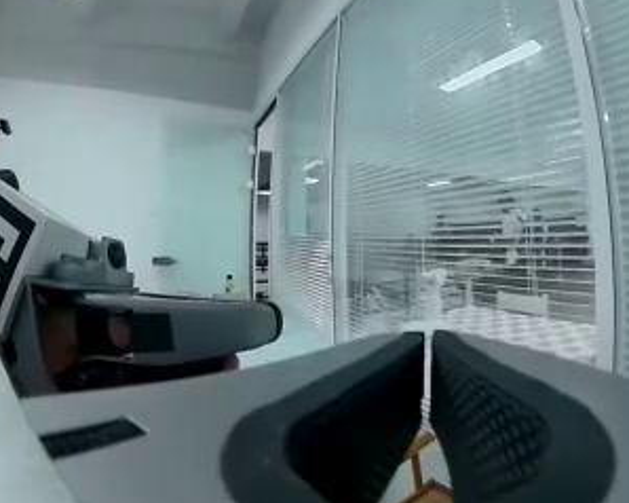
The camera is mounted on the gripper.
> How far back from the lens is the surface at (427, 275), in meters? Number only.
0.833
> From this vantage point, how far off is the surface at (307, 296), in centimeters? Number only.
163.6
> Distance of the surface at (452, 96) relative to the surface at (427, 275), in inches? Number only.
19.2
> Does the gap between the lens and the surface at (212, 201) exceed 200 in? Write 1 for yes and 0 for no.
0
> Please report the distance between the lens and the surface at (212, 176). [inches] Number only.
117.1
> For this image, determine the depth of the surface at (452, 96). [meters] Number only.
0.689
